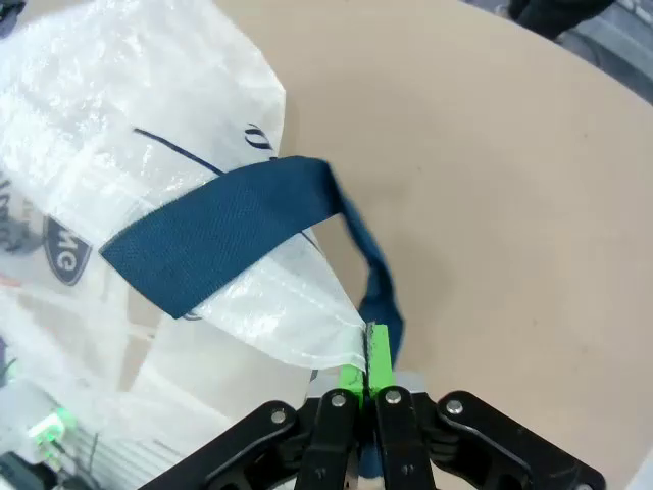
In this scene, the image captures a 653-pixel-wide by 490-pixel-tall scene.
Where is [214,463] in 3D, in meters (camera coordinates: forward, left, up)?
(0.077, 0.028, -0.052)

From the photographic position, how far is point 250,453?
8.3 cm

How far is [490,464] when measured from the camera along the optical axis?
8.0cm

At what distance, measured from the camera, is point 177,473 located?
72 mm

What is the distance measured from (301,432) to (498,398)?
0.310 meters

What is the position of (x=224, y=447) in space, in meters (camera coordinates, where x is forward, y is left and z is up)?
(0.083, 0.026, -0.050)

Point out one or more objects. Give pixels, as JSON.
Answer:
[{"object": "looping navy handle", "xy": [223, 234]}]

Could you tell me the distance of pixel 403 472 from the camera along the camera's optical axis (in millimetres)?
71

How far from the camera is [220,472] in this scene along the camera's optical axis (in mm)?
75

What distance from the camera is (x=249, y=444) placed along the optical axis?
8.5cm

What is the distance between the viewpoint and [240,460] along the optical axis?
80mm

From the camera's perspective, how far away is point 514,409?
325 mm
